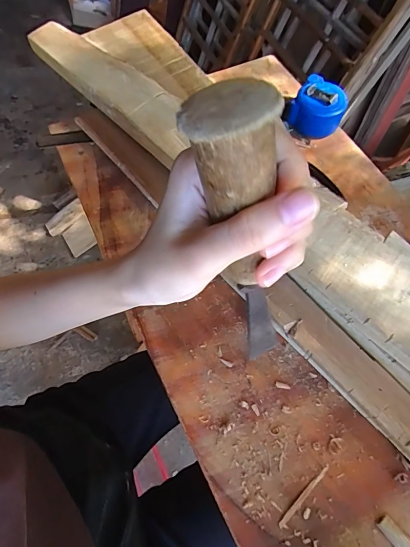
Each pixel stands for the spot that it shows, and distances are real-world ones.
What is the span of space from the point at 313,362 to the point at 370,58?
104.8 cm

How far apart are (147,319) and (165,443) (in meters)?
0.888

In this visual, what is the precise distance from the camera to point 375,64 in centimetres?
104.8

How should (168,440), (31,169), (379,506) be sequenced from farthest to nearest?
(31,169) > (168,440) > (379,506)

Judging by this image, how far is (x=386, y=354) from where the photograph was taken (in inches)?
11.54

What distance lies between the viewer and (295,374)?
0.316 m

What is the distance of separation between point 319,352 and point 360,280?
2.67 inches

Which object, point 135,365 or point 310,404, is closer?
point 310,404

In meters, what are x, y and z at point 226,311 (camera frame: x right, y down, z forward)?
(0.020, 0.035, 0.339)

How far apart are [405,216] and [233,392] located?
0.886 ft

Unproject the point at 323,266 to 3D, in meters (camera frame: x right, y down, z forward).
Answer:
(0.098, -0.006, 0.299)

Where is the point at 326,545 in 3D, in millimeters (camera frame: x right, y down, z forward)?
(88, 198, 263)

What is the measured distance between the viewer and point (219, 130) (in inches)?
4.88

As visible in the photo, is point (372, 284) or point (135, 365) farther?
point (135, 365)

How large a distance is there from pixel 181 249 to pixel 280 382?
190mm

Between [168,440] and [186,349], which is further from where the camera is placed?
[168,440]

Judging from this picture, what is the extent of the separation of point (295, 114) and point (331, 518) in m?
0.407

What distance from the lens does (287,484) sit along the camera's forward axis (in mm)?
278

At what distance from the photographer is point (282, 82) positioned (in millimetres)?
489

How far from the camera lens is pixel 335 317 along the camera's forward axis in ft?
1.043

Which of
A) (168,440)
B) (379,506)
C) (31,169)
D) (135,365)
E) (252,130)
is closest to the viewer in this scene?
(252,130)

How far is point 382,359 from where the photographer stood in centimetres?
29.7

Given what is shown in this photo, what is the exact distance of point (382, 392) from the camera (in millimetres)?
290
